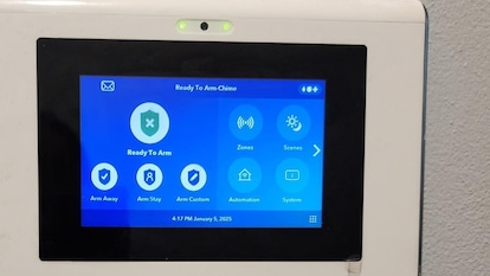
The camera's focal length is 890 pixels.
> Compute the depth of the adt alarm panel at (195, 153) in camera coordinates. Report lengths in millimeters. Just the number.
397
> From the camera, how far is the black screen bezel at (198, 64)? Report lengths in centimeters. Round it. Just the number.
40
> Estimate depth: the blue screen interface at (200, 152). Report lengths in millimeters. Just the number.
398
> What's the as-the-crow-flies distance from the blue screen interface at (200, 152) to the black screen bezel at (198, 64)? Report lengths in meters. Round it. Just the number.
0.04
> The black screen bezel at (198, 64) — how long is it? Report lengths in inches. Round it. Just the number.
6
